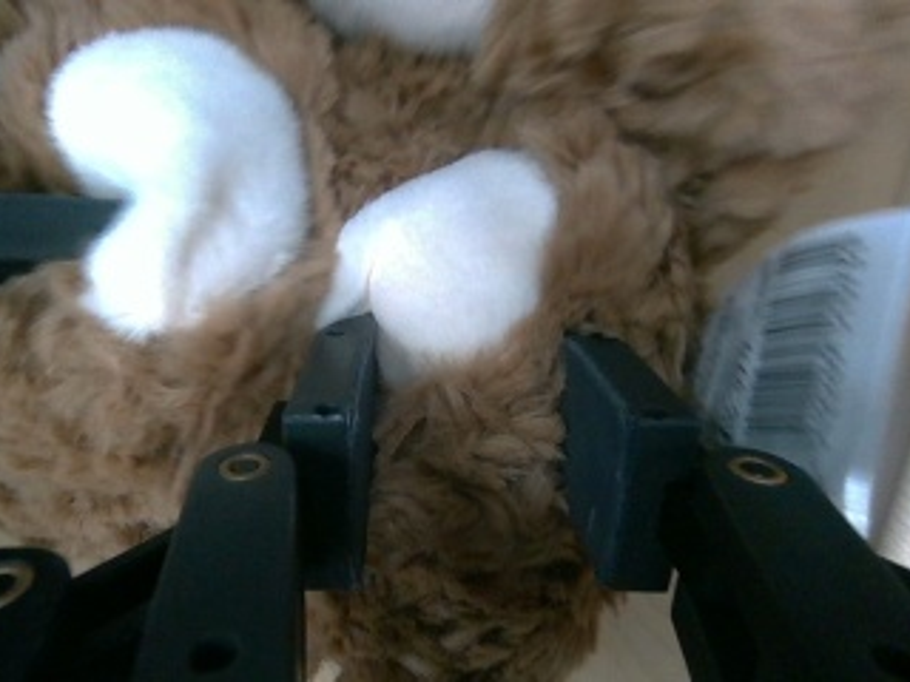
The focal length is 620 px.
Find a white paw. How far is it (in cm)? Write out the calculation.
Pixel: (439, 245)
Edge pixels: (349, 314), (555, 211)
Size in the image = √((555 − 349)² + (314 − 211)²) = 230 px
Physical size ≈ 3.1 cm
Distance = focal length × physical size ÷ size in the image = 620 × 3.1 ÷ 230 = 8.4 cm
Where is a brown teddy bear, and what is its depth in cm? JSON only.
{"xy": [482, 169], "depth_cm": 8.4}
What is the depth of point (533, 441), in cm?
8.4
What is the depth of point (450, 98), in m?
0.09
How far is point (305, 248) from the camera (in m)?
0.09
